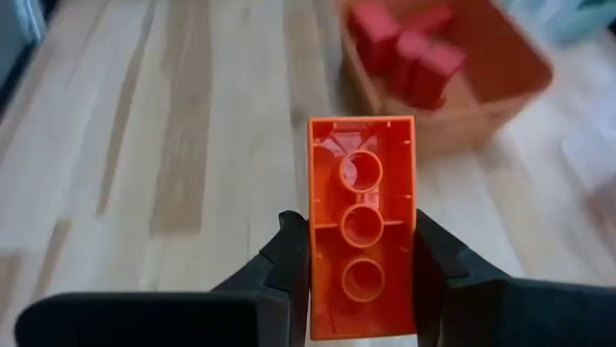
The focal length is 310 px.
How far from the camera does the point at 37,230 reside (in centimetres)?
27.2

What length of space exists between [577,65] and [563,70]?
2.0 centimetres

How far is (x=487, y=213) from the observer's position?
0.273 m

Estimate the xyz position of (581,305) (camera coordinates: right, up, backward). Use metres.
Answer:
(0.030, -0.015, -0.035)

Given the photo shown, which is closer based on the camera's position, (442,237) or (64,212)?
(442,237)

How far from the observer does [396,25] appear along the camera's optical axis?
0.307 metres

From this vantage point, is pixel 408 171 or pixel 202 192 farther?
pixel 202 192

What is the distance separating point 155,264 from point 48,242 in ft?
0.330

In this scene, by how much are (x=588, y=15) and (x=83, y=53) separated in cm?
60.7

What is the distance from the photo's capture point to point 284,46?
0.381 m

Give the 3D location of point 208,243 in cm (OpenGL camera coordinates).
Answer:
(-8.8, -5.8, -26.4)

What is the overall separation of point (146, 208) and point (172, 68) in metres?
0.178

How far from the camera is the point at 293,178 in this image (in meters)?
0.293

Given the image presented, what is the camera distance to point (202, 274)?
25.2cm

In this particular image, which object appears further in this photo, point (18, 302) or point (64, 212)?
point (64, 212)

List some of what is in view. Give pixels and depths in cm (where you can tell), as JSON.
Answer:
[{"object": "orange block", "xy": [363, 252], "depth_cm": 9.3}, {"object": "orange bin", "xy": [481, 106]}]

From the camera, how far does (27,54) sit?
15.00 inches

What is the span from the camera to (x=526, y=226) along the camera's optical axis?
266 millimetres
